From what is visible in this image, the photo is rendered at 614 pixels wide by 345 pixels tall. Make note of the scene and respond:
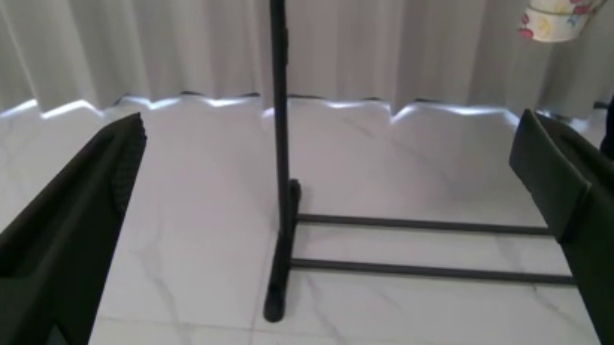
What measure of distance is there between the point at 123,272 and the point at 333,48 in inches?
35.69

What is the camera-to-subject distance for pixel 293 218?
3.812 feet

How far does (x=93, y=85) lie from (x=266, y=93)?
559 mm

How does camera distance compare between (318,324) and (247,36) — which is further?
(247,36)

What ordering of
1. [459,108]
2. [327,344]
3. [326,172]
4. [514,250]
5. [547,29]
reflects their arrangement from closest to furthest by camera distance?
1. [547,29]
2. [327,344]
3. [514,250]
4. [326,172]
5. [459,108]

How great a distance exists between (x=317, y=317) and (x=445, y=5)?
38.02 inches

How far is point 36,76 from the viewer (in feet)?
4.91

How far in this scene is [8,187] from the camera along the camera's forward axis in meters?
1.25

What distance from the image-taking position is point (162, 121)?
151.4 centimetres

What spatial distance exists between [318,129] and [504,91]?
0.62m

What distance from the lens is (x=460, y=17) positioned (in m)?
1.42

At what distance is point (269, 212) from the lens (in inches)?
47.36

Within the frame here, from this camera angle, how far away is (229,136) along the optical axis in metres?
1.46

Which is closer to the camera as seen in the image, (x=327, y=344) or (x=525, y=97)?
(x=327, y=344)

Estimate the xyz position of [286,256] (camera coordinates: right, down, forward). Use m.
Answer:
(-0.045, 0.179, 1.054)

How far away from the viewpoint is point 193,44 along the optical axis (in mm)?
1526

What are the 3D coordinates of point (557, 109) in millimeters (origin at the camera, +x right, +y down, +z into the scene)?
(791, -199, 1538)

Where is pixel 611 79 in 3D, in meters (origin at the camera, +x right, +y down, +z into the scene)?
(0.935, -0.285, 1.493)

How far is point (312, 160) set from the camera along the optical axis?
1.38 meters

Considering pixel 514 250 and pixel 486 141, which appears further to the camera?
pixel 486 141

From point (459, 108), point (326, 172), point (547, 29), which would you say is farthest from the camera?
point (459, 108)

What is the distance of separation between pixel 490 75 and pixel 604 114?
376mm

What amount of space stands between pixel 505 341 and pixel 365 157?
612mm
